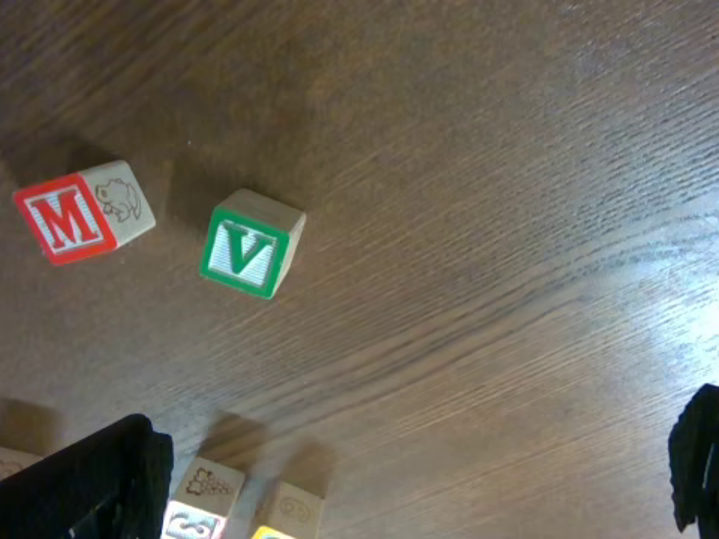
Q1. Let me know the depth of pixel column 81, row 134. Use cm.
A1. 20.6 cm.

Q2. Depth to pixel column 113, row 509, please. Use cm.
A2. 8.3 cm.

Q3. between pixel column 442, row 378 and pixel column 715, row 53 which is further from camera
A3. Pixel column 442, row 378.

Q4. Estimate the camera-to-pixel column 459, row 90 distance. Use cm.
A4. 18.4 cm.

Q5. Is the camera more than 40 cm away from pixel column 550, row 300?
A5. No.

